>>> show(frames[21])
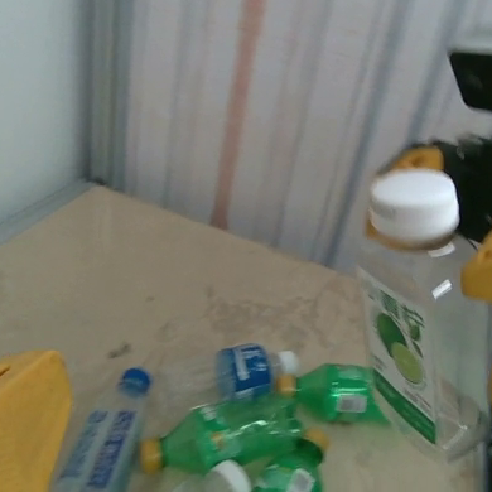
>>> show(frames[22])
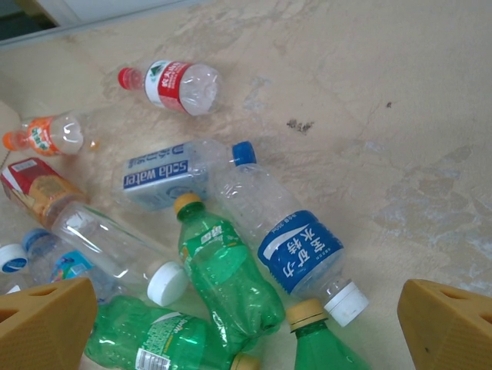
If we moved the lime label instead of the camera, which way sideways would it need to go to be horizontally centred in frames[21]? left
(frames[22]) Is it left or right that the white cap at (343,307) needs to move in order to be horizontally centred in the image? left
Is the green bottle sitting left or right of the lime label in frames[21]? left
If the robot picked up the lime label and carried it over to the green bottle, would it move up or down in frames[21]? down
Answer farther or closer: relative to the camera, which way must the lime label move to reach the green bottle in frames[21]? farther
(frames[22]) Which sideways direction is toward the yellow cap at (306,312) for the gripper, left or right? right
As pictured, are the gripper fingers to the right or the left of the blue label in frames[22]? left
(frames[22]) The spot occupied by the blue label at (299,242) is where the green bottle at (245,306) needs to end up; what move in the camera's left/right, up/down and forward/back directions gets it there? right: 44 millimeters, up: 52 millimeters, back: 3 millimeters
